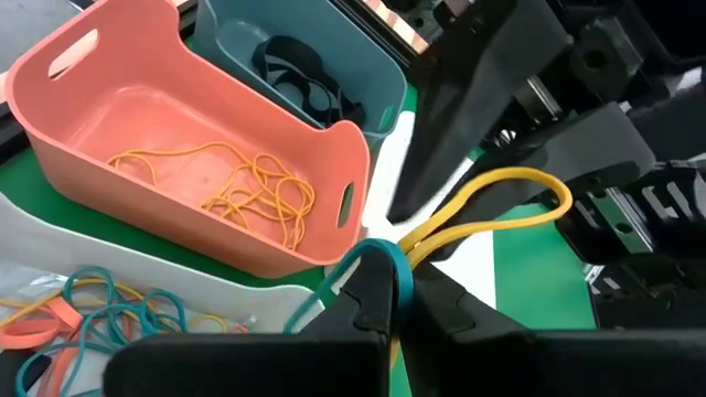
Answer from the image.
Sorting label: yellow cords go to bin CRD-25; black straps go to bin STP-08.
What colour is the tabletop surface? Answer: The tabletop surface is green.
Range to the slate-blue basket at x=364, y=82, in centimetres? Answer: 42.2 centimeters
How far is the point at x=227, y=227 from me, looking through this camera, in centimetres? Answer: 20.1 centimeters
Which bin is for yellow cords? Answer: Bin CRD-25
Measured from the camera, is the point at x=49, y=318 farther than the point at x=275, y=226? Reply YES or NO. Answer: NO
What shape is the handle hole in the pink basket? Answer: The handle hole is an elongated oval.
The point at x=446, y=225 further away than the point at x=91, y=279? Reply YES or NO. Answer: NO
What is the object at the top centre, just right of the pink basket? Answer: It is a blue-grey plastic basket with a black strap-like item inside.
